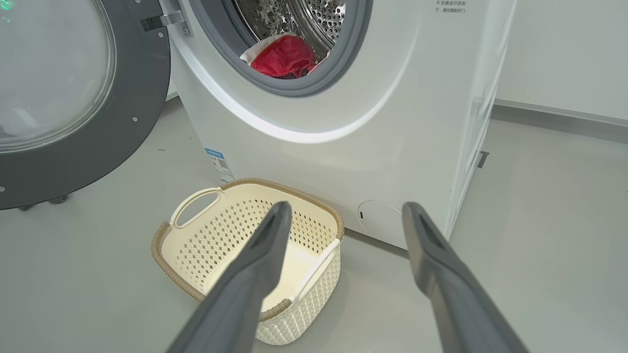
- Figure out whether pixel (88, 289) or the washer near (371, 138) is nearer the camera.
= washer near (371, 138)
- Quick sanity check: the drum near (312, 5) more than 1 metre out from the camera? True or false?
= False
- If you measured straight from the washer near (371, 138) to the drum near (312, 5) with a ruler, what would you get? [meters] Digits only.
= 0.375
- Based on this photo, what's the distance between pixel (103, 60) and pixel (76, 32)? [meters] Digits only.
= 0.044
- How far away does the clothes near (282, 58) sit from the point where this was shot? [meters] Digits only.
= 0.556
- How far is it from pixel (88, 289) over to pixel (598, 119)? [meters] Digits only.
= 1.338
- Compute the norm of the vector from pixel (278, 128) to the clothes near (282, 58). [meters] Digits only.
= 0.128
